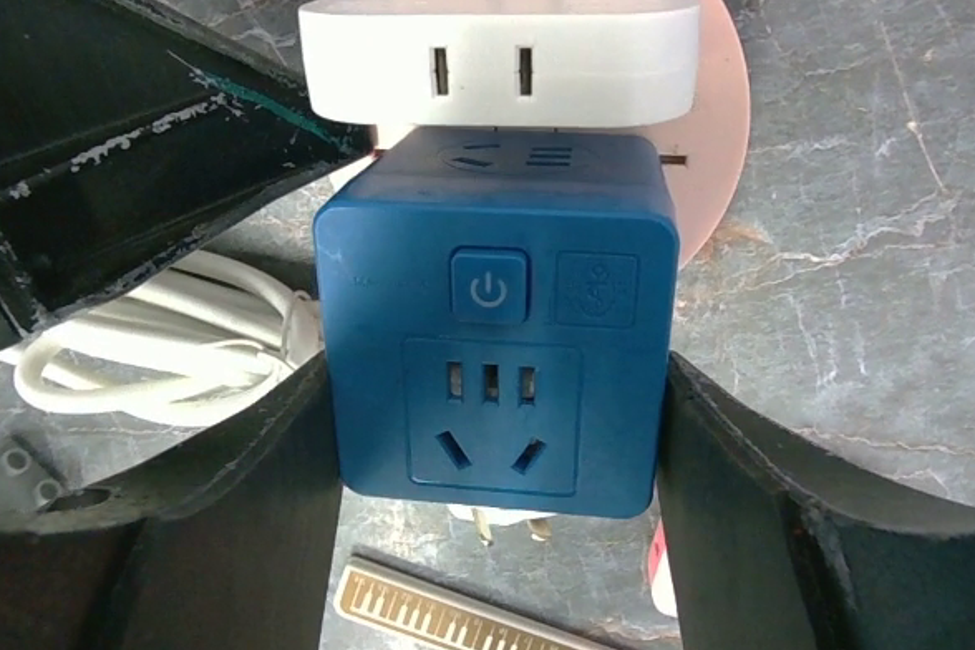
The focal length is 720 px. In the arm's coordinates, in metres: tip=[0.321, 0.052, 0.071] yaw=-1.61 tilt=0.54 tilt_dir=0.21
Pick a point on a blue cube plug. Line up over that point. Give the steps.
Blue cube plug: pixel (498, 350)
Where the gripper would land: (501, 364)
Gap right in the picture ≈ 0.004 m
Gap up in the picture ≈ 0.017 m
Picture right, in the arm's axes = (cos(yaw), sin(yaw)) = (cos(-1.61), sin(-1.61)) = (-0.039, -0.999)
Picture up, in the arm's axes = (-sin(yaw), cos(yaw)) = (0.999, -0.039)
Move = gap right · picture right + gap up · picture up = 0.004 · (-0.039, -0.999) + 0.017 · (0.999, -0.039) = (0.017, -0.005) m
New position = tip + move = (0.321, 0.052) + (0.017, -0.005) = (0.338, 0.047) m
Distance to move = √(0.017² + (-0.005)²) = 0.018 m
Lined up before the move (within 0.02 m)? 0.018 < 0.02, so yes
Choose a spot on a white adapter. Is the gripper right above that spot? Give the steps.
White adapter: pixel (498, 50)
Where the gripper would land: (501, 364)
Gap right in the picture ≈ 0.004 m
Gap up in the picture ≈ 0.063 m
Picture right, in the arm's axes = (cos(yaw), sin(yaw)) = (cos(-1.61), sin(-1.61)) = (-0.039, -0.999)
Picture up, in the arm's axes = (-sin(yaw), cos(yaw)) = (0.999, -0.039)
Move = gap right · picture right + gap up · picture up = 0.004 · (-0.039, -0.999) + 0.063 · (0.999, -0.039) = (0.063, -0.006) m
New position = tip + move = (0.321, 0.052) + (0.063, -0.006) = (0.384, 0.046) m
Distance to move = √(0.063² + (-0.006)²) = 0.063 m
Lined up (within 0.02 m)? 0.063 ≥ 0.02, so no
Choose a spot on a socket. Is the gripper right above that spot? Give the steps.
Socket: pixel (713, 101)
Where the gripper would land: (501, 364)
Gap right in the picture ≈ 0.042 m
Gap up in the picture ≈ 0.050 m
Picture right, in the arm's axes = (cos(yaw), sin(yaw)) = (cos(-1.61), sin(-1.61)) = (-0.039, -0.999)
Picture up, in the arm's axes = (-sin(yaw), cos(yaw)) = (0.999, -0.039)
Move = gap right · picture right + gap up · picture up = 0.042 · (-0.039, -0.999) + 0.050 · (0.999, -0.039) = (0.048, -0.044) m
New position = tip + move = (0.321, 0.052) + (0.048, -0.044) = (0.369, 0.008) m
Distance to move = √(0.048² + (-0.044)²) = 0.065 m
Lined up (within 0.02 m)? 0.065 ≥ 0.02, so no
